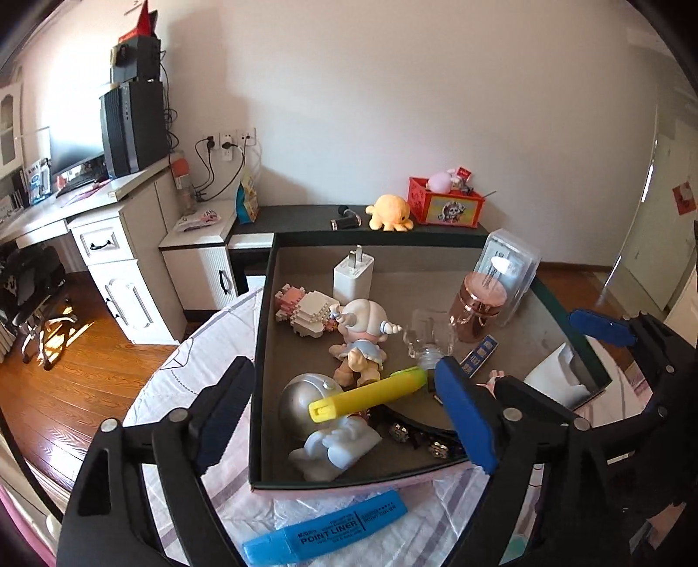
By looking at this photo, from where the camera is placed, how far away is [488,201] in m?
1.345

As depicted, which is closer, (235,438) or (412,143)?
(235,438)

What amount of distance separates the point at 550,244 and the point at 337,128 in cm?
175.4

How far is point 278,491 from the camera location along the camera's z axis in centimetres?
10.2

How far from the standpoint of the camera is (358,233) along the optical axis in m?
0.283

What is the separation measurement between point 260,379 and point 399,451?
0.105m

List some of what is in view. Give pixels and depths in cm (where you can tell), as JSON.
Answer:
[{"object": "yellow marker", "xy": [369, 393], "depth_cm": 14.5}, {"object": "blue marker", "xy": [327, 530]}, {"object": "tray", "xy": [263, 350], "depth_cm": 16.6}, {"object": "silver ball", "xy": [301, 401], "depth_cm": 14.5}, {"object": "bedsheet", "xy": [183, 393], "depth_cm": 17.8}]

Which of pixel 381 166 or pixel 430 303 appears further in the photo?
pixel 381 166

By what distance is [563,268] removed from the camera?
69.13 inches

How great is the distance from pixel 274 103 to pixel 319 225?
593 millimetres

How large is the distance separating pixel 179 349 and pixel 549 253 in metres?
2.313

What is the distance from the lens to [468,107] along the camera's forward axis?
1006 millimetres

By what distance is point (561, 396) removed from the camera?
139 mm

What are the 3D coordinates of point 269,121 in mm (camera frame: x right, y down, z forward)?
(-320, -726, 983)

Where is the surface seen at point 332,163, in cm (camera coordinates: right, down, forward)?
(-5.0, -56.8, 114.8)

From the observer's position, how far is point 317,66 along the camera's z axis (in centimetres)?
85.3

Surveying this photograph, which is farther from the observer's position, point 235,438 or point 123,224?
point 123,224

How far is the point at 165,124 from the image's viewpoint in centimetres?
81.9
